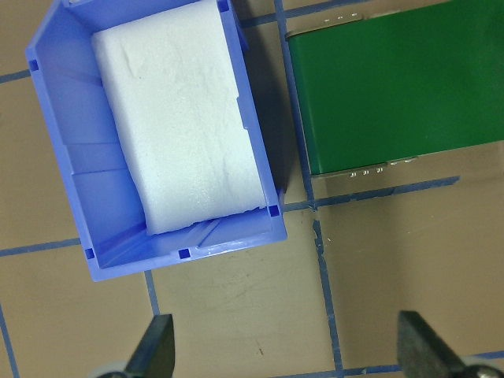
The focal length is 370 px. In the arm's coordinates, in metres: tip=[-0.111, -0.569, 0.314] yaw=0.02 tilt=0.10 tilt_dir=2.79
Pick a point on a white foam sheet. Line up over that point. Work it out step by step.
White foam sheet: pixel (165, 61)
Going straight down, the gripper lands at: (286, 237)
Gap right in the picture ≈ -0.143 m
Gap up in the picture ≈ 0.193 m
Picture right, in the arm's axes = (cos(yaw), sin(yaw)) = (cos(0.02), sin(0.02)) = (1.000, 0.020)
Picture up, in the arm's axes = (-sin(yaw), cos(yaw)) = (-0.020, 1.000)
Move = gap right × picture right + gap up × picture up = -0.143 × (1.000, 0.020) + 0.193 × (-0.020, 1.000) = (-0.147, 0.190) m
Goal = tip + move = (-0.111, -0.569) + (-0.147, 0.190) = (-0.258, -0.379) m
Length of the move = √((-0.147)² + 0.190²) = 0.240 m
Lined up already (within 0.02 m)? 0.240 ≥ 0.02, so no
